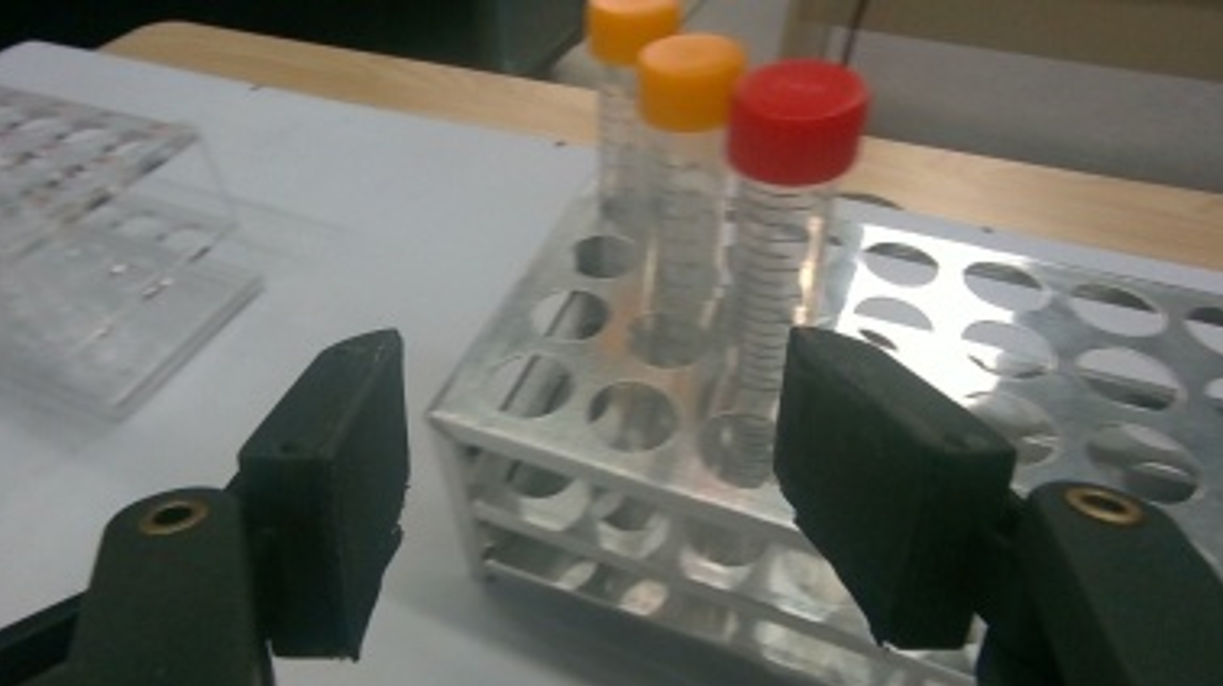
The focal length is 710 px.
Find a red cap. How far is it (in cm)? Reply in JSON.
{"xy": [797, 114], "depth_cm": 10.2}
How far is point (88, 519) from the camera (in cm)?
22.1
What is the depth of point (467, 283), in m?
0.29
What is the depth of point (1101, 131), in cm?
167.2
